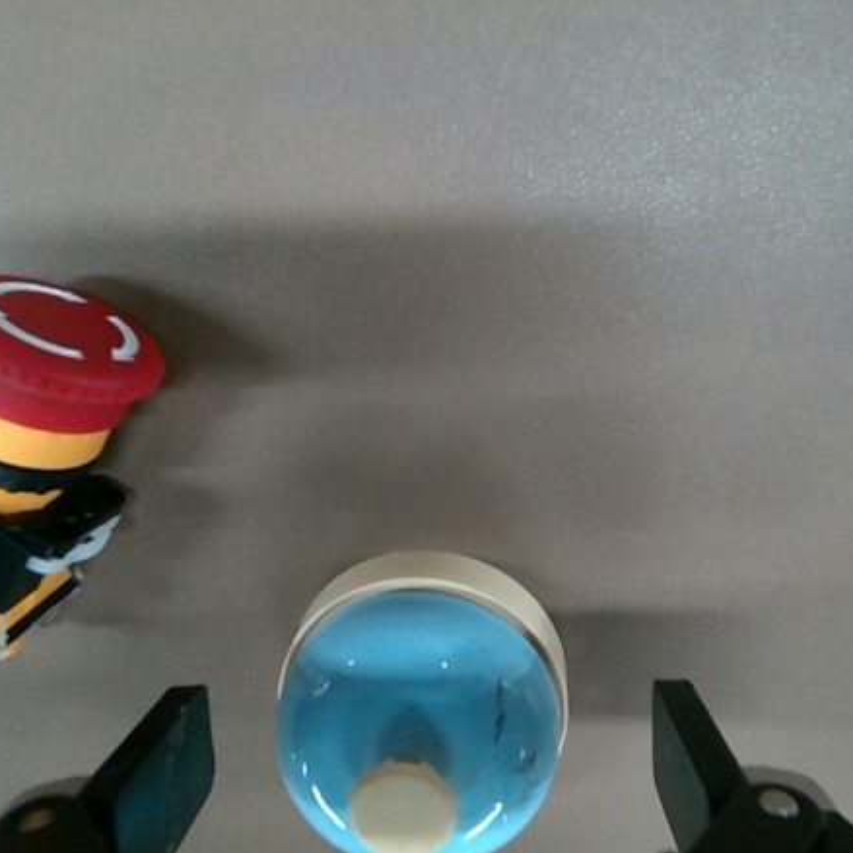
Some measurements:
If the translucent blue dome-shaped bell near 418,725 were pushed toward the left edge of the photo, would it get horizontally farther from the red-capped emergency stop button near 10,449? no
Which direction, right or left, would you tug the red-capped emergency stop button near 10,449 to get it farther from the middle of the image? left
